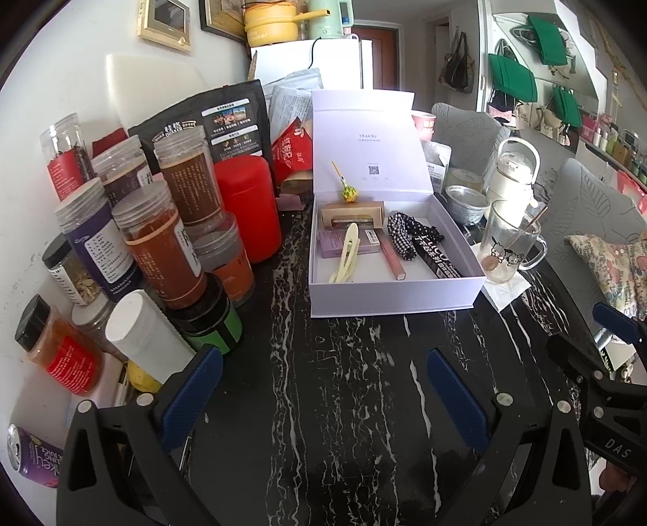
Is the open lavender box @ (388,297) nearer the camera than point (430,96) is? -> yes
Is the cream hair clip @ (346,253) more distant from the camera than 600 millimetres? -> no
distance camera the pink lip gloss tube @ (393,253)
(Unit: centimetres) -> roughly 35.8 centimetres
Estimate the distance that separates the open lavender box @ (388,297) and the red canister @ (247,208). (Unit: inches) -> roughly 8.4 inches
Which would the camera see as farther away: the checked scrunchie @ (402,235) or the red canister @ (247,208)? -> the checked scrunchie
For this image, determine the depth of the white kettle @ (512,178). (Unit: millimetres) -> roughly 340 millimetres
